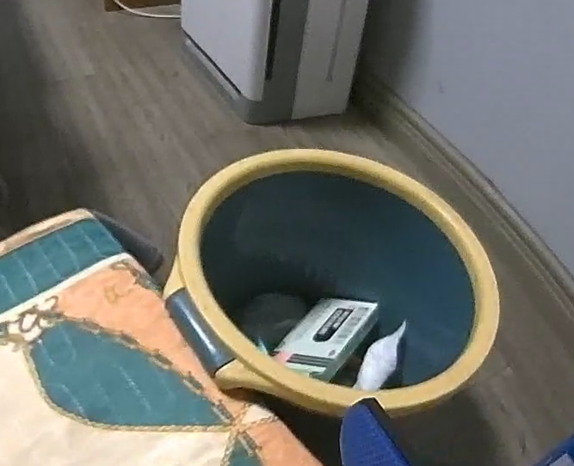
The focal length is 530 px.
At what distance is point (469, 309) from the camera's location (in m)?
0.421

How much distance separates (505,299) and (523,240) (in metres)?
0.101

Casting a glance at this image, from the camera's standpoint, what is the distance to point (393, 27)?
3.177 ft

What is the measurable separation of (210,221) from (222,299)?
123 mm

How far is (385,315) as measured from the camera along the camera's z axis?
0.560m

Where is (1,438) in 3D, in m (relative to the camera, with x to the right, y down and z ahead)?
(-0.172, 0.130, 0.277)

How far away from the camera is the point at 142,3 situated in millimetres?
1345

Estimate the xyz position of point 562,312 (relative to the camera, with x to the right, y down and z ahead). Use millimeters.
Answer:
(446, 112, 754)

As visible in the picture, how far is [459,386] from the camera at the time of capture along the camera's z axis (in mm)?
340

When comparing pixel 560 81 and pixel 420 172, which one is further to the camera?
pixel 420 172

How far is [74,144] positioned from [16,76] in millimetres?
318

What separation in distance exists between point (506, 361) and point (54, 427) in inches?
24.66

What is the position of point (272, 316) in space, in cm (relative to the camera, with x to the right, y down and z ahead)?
(-1.4, 8.8, 55.9)

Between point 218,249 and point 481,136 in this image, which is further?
point 481,136

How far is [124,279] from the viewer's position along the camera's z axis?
381 mm

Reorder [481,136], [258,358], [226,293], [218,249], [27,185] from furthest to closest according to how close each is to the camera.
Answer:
[481,136] > [27,185] > [226,293] > [218,249] > [258,358]

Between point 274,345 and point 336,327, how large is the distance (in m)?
0.066

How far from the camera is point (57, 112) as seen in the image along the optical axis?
930mm

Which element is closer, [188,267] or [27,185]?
[188,267]

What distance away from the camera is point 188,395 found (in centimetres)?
32.7

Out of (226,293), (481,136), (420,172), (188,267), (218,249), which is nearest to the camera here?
(188,267)

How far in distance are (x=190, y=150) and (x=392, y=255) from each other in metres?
0.496

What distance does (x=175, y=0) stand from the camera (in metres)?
1.372
